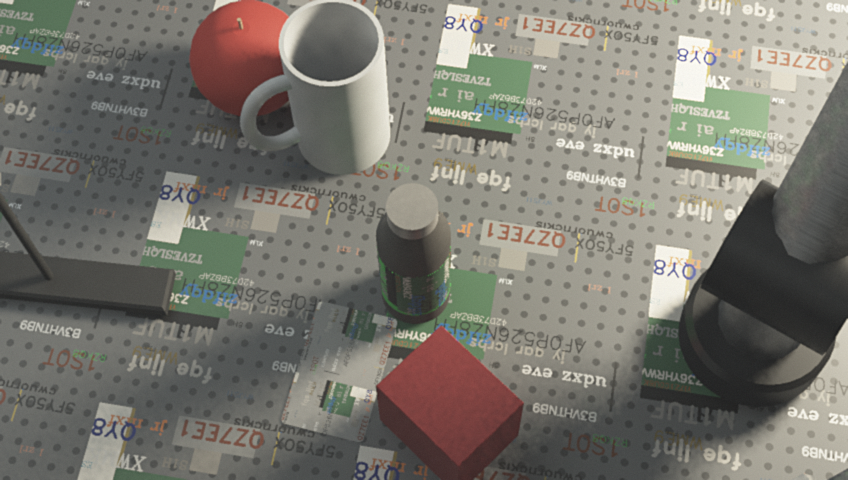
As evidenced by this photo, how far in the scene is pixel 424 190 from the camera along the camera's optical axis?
77.6 cm

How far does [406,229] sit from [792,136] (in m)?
0.32

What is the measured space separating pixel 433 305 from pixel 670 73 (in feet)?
0.83

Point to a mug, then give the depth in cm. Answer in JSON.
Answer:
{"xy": [329, 111], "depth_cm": 84.7}

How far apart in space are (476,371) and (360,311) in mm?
118

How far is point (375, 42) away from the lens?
2.819 feet

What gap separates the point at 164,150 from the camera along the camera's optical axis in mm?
934

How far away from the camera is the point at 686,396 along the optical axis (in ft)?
2.80

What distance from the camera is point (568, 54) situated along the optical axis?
96.3 centimetres

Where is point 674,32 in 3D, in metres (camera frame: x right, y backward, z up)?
(0.181, -0.970, 0.150)

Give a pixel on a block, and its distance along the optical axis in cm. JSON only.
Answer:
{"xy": [449, 408], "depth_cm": 78.2}

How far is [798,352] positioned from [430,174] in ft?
0.89

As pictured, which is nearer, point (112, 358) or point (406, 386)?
point (406, 386)

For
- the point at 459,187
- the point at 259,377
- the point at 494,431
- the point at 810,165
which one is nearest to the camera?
the point at 810,165

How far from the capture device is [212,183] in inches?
36.30

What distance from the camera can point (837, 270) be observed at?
2.380ft

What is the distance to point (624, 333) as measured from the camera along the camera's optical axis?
2.859ft

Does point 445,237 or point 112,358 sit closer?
point 445,237

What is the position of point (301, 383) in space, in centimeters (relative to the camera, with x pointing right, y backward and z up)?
(-7.8, -85.9, -9.2)
